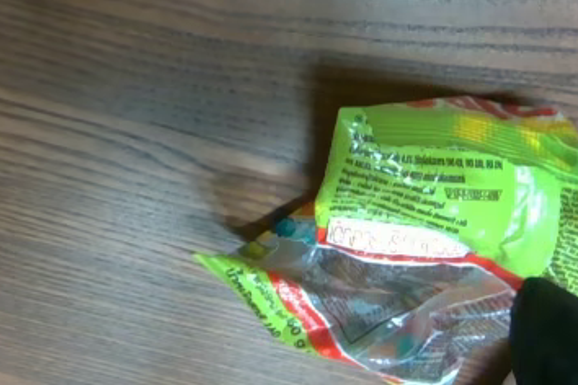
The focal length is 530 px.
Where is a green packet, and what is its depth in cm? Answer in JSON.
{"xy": [469, 204], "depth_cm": 16.0}
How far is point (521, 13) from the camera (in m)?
0.188
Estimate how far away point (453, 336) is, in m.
0.195
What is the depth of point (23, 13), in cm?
20.2
